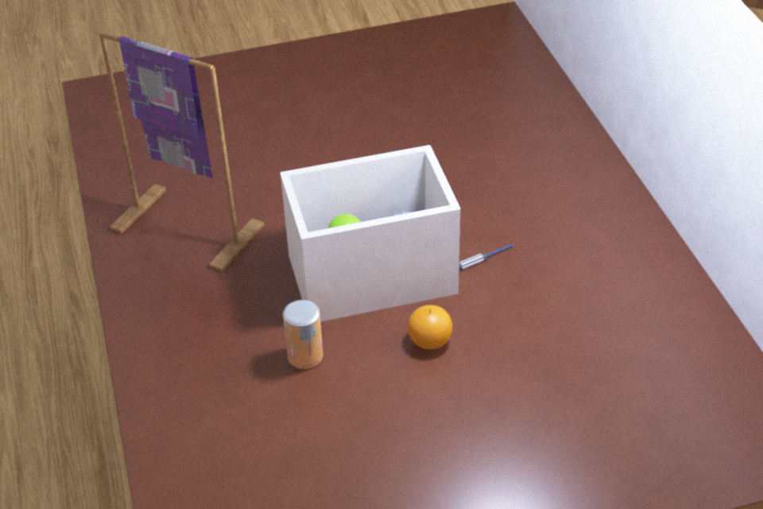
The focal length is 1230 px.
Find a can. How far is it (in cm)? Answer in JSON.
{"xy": [303, 334], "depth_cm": 222.9}
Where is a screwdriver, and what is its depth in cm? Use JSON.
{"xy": [478, 258], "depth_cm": 248.6}
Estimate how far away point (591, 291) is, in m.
2.428
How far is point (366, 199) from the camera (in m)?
2.459
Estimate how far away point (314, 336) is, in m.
2.245
